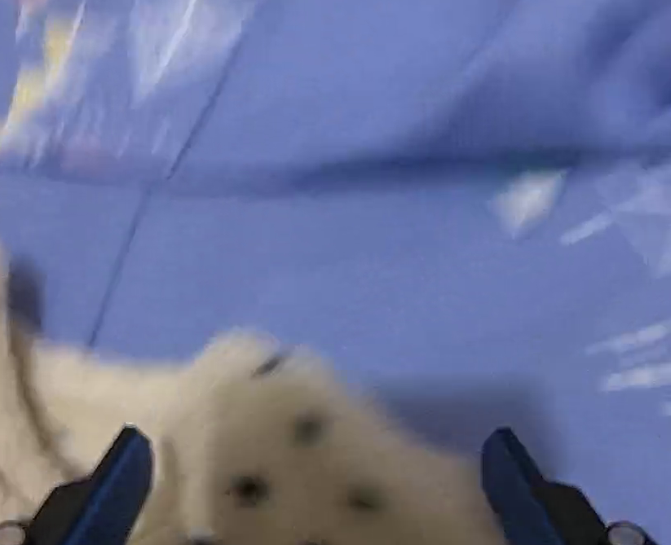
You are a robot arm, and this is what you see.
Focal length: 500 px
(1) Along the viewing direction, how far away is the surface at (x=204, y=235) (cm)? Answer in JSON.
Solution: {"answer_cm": 20.4}
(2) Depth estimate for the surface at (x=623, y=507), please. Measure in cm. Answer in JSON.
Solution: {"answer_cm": 12.5}
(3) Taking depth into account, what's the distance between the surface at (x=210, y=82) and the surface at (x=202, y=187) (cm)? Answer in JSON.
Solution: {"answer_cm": 6.0}
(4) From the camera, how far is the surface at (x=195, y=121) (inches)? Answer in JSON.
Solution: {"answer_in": 8.9}
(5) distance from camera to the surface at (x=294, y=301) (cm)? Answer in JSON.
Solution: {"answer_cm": 18.2}
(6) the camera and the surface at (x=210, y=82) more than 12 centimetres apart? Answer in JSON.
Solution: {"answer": true}
